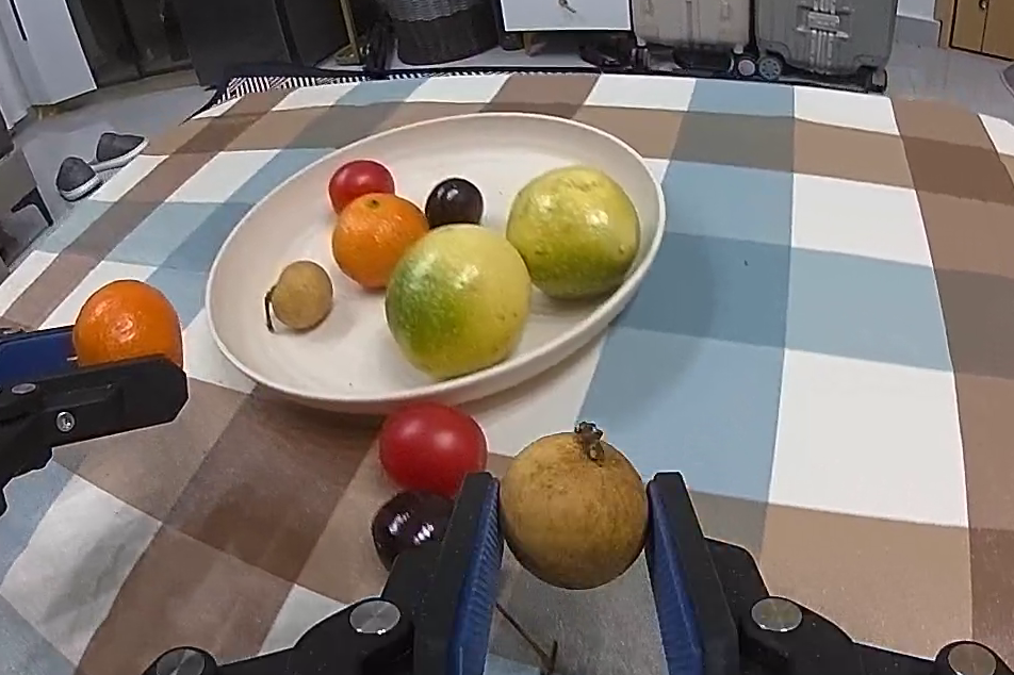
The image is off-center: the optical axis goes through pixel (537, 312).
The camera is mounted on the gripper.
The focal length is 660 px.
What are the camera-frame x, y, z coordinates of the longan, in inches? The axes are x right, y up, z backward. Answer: (0.0, -1.2, -4.2)
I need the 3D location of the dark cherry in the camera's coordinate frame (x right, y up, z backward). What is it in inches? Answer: (-1.7, -2.0, -6.5)
